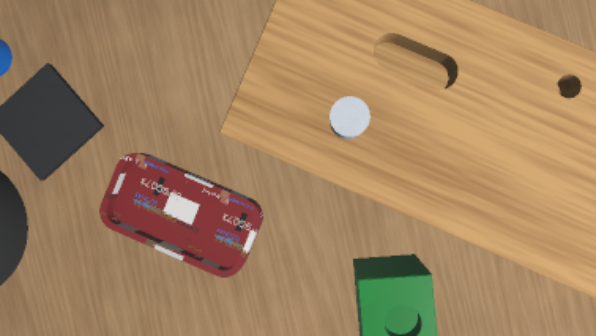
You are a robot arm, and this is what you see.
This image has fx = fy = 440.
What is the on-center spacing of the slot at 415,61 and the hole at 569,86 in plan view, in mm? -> 71
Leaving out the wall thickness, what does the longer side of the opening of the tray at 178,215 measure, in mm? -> 84
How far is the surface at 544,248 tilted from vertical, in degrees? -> 90
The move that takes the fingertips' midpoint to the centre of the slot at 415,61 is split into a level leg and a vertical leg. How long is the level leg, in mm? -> 108
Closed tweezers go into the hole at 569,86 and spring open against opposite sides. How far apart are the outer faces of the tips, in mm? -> 11
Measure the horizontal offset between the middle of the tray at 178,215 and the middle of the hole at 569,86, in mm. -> 209
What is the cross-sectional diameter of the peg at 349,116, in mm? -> 17
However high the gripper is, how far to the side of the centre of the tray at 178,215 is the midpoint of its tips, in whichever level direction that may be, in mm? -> 74
